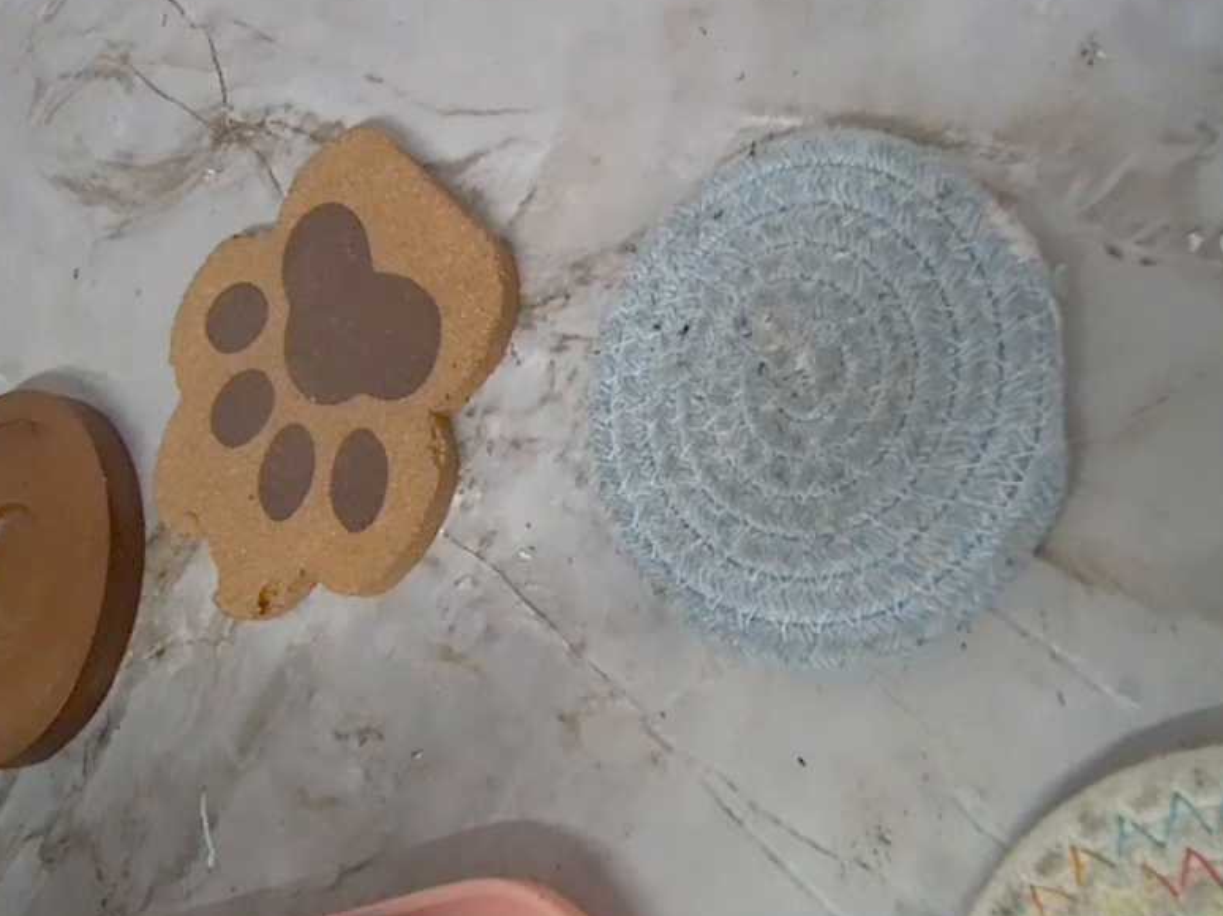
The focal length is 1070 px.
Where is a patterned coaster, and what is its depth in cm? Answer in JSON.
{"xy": [825, 398], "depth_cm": 22.1}
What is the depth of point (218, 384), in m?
0.300
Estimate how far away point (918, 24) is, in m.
0.227
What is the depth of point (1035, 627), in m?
0.198
